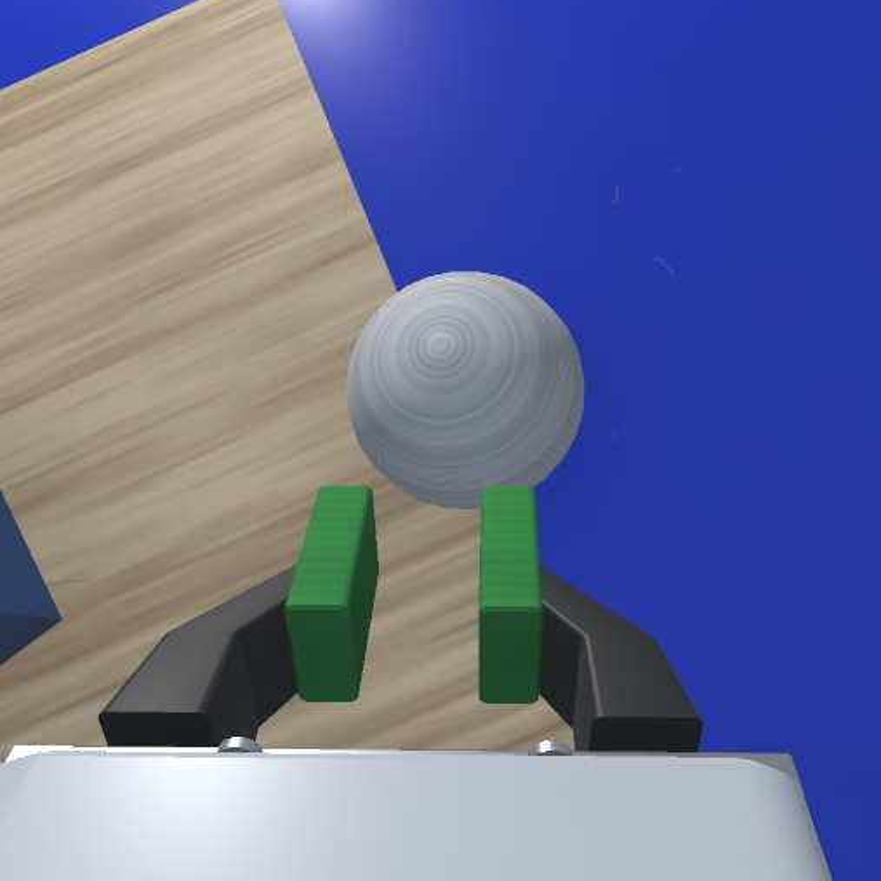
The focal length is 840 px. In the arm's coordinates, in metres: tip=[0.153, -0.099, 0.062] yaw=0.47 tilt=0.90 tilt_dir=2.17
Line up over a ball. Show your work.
Ball: at (464, 388)
Spot straight below the gripper: (520, 603)
Error right in the image: about -0.005 m
Error up in the image: about 0.046 m
Image right, in the arm's axes = (cos(yaw), sin(yaw)) = (cos(0.47), sin(0.47)) = (0.892, 0.453)
Image up, in the arm's axes = (-sin(yaw), cos(yaw)) = (-0.453, 0.892)
Move = error right * image right + error up * image up = -0.005 * (0.892, 0.453) + 0.046 * (-0.453, 0.892) = (-0.025, 0.039) m
New position = tip + move = (0.153, -0.099) + (-0.025, 0.039) = (0.128, -0.060) m
Length of the move = sqrt((-0.025)^2 + 0.039^2) = 0.046 m
Lined up before moving (within 0.02 m)? 0.046 >= 0.02, so no
